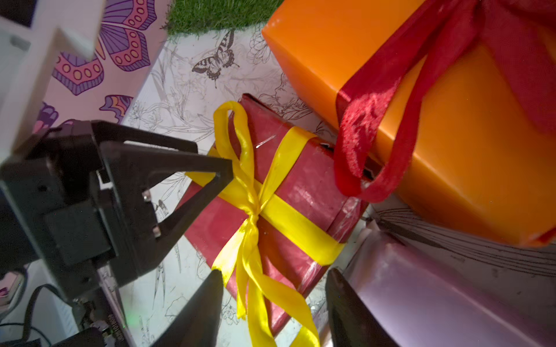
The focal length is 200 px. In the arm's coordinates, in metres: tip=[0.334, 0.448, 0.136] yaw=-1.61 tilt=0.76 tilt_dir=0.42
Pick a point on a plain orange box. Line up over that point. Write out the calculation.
Plain orange box: pixel (479, 182)
Spot straight below the gripper: (301, 259)
Gap right in the image ~ 0.087 m
Gap up in the image ~ 0.042 m
Image right, in the arm's axes = (cos(yaw), sin(yaw)) = (cos(-1.61), sin(-1.61)) = (-0.039, -0.999)
Image up, in the arm's axes = (-sin(yaw), cos(yaw)) = (0.999, -0.039)
Move = gap right * image right + gap up * image up = 0.087 * (-0.039, -0.999) + 0.042 * (0.999, -0.039) = (0.039, -0.089) m
Goal = tip + move = (0.334, 0.448) + (0.039, -0.089) = (0.373, 0.359) m
Length of the move = sqrt(0.039**2 + (-0.089)**2) = 0.097 m
Lined up before moving (within 0.02 m)? 0.097 >= 0.02, so no
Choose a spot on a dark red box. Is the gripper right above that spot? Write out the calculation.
Dark red box: pixel (307, 189)
Spot straight below the gripper: (301, 259)
Gap right in the image ~ 0.007 m
Gap up in the image ~ 0.046 m
Image right, in the arm's axes = (cos(yaw), sin(yaw)) = (cos(-1.61), sin(-1.61)) = (-0.039, -0.999)
Image up, in the arm's axes = (-sin(yaw), cos(yaw)) = (0.999, -0.039)
Move = gap right * image right + gap up * image up = 0.007 * (-0.039, -0.999) + 0.046 * (0.999, -0.039) = (0.046, -0.009) m
Goal = tip + move = (0.334, 0.448) + (0.046, -0.009) = (0.380, 0.439) m
Length of the move = sqrt(0.046**2 + (-0.009)**2) = 0.047 m
Lined up (within 0.02 m)? 0.047 >= 0.02, so no
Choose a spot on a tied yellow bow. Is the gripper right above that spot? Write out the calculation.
Tied yellow bow: pixel (250, 195)
Spot straight below the gripper: (301, 259)
Gap right in the image ~ -0.036 m
Gap up in the image ~ 0.043 m
Image right, in the arm's axes = (cos(yaw), sin(yaw)) = (cos(-1.61), sin(-1.61)) = (-0.039, -0.999)
Image up, in the arm's axes = (-sin(yaw), cos(yaw)) = (0.999, -0.039)
Move = gap right * image right + gap up * image up = -0.036 * (-0.039, -0.999) + 0.043 * (0.999, -0.039) = (0.044, 0.034) m
Goal = tip + move = (0.334, 0.448) + (0.044, 0.034) = (0.378, 0.482) m
Length of the move = sqrt(0.044**2 + 0.034**2) = 0.056 m
Lined up (within 0.02 m)? 0.056 >= 0.02, so no
